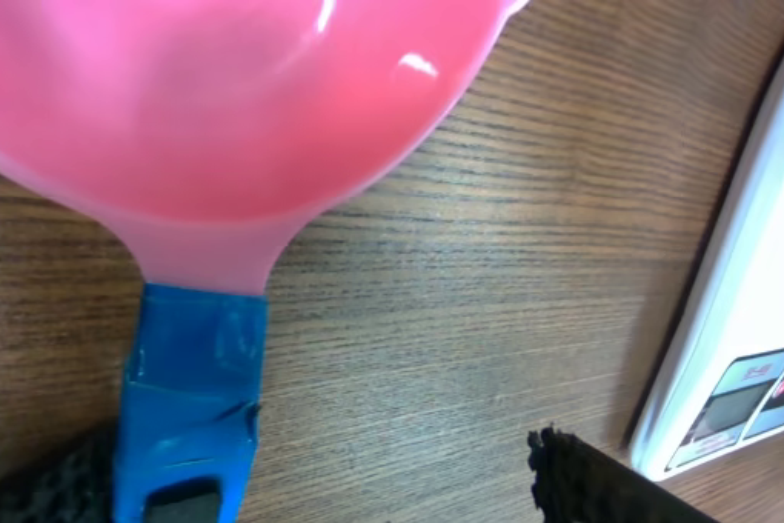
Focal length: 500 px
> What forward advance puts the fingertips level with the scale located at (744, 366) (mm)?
Roughly 84 mm.
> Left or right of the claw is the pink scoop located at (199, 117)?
Left.
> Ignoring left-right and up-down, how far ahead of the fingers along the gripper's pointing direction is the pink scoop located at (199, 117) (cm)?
Roughly 0.9 cm.
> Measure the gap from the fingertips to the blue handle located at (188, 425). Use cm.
Roughly 3.2 cm.
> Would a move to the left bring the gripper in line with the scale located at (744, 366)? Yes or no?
No.
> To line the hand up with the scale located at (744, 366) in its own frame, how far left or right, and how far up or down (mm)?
Right 156 mm, down 41 mm.
